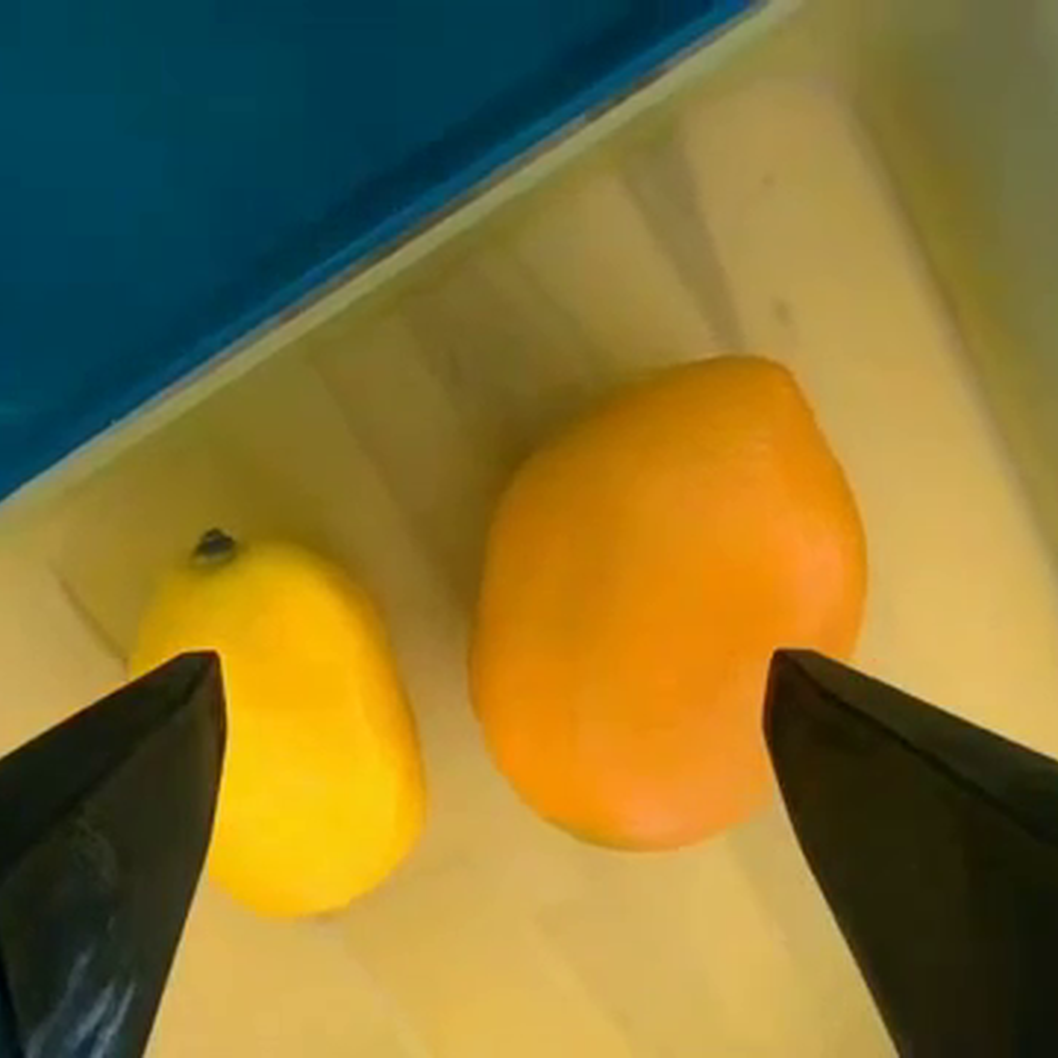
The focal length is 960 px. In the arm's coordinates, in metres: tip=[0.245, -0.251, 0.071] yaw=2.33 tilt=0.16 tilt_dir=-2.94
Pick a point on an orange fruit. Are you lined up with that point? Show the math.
Orange fruit: pixel (662, 598)
Where the gripper would land: (474, 635)
Offset right in the picture ≈ 0.024 m
Offset up in the picture ≈ 0.008 m
Picture right, in the arm's axes = (cos(yaw), sin(yaw)) = (cos(2.33), sin(2.33)) = (-0.688, 0.725)
Picture up, in the arm's axes = (-sin(yaw), cos(yaw)) = (-0.725, -0.688)
Move = offset right × picture right + offset up × picture up = 0.024 × (-0.688, 0.725) + 0.008 × (-0.725, -0.688) = (-0.022, 0.012) m
Target = tip + move = (0.245, -0.251) + (-0.022, 0.012) = (0.223, -0.239) m
Distance to move = √((-0.022)² + 0.012²) = 0.025 m
Lined up (within 0.02 m)? 0.025 ≥ 0.02, so no
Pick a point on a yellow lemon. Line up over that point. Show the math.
Yellow lemon: pixel (283, 715)
Where the gripper would land: (474, 635)
Offset right in the picture ≈ -0.026 m
Offset up in the picture ≈ -0.015 m
Picture right, in the arm's axes = (cos(yaw), sin(yaw)) = (cos(2.33), sin(2.33)) = (-0.688, 0.725)
Picture up, in the arm's axes = (-sin(yaw), cos(yaw)) = (-0.725, -0.688)
Move = offset right × picture right + offset up × picture up = -0.026 × (-0.688, 0.725) + (-0.015) × (-0.725, -0.688) = (0.029, -0.009) m
Target = tip + move = (0.245, -0.251) + (0.029, -0.009) = (0.274, -0.260) m
Distance to move = √(0.029² + (-0.009)²) = 0.030 m
Lined up already (within 0.02 m)? 0.030 ≥ 0.02, so no
